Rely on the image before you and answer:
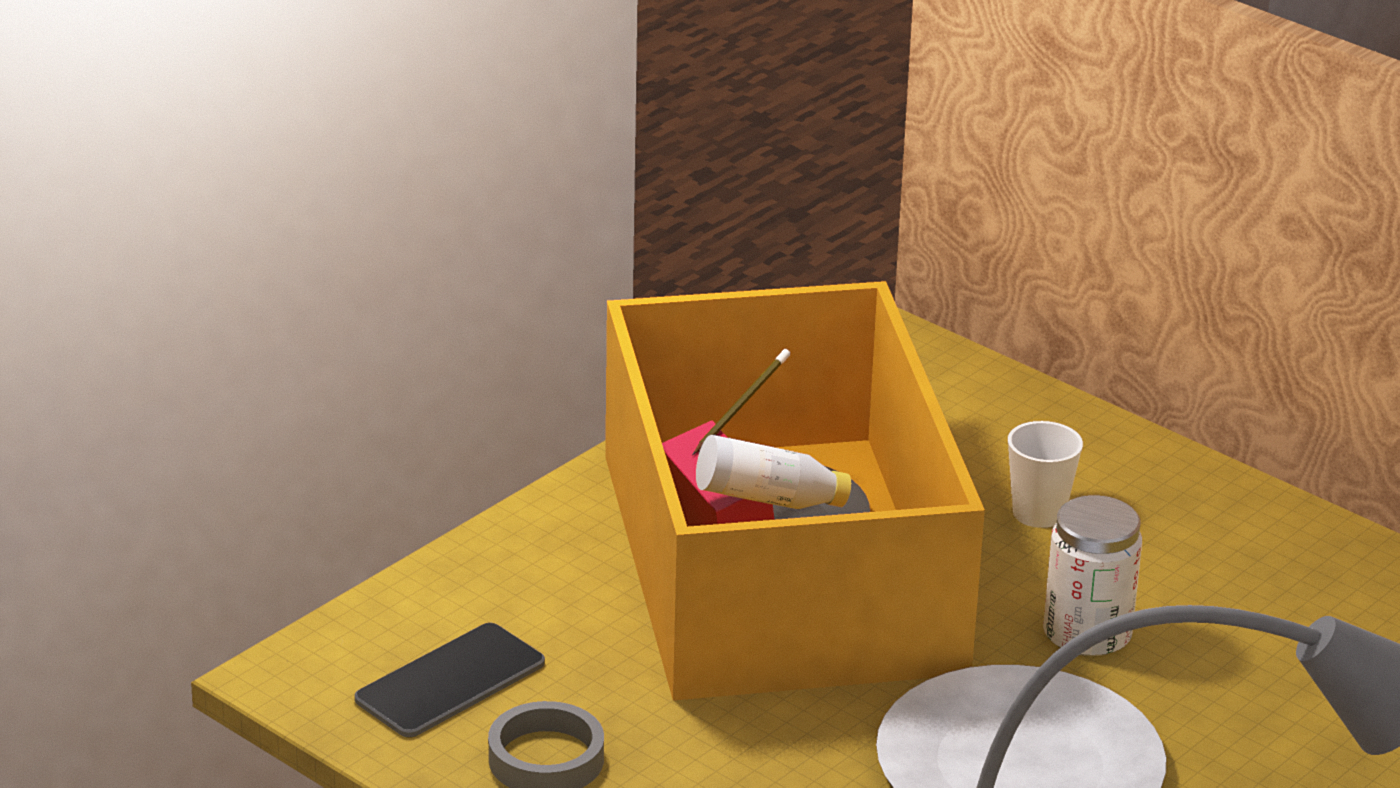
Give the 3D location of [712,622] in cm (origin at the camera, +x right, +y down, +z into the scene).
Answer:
(1.0, 19.1, 294.6)

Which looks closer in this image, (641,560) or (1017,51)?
(641,560)

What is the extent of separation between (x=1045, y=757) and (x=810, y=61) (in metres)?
2.852

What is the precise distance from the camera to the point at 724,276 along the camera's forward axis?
16.608 feet

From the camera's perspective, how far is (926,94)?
350.5cm

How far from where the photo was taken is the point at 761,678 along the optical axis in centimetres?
298.7

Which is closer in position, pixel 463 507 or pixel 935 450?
pixel 935 450

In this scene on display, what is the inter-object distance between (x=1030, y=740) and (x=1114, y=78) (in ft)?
2.350

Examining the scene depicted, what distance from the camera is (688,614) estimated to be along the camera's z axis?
2938 mm

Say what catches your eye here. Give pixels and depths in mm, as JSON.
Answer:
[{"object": "phone", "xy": [449, 679], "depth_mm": 2987}]

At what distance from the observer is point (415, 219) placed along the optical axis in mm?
3498

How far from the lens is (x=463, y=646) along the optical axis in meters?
3.027

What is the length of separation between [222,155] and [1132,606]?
93.2 cm

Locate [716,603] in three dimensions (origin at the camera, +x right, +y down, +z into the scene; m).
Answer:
(0.014, 0.175, 2.937)

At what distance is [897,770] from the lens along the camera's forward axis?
2888 mm

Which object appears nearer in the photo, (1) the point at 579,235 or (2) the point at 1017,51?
(2) the point at 1017,51

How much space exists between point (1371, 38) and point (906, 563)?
2493 mm

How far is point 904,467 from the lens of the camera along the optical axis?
3180mm
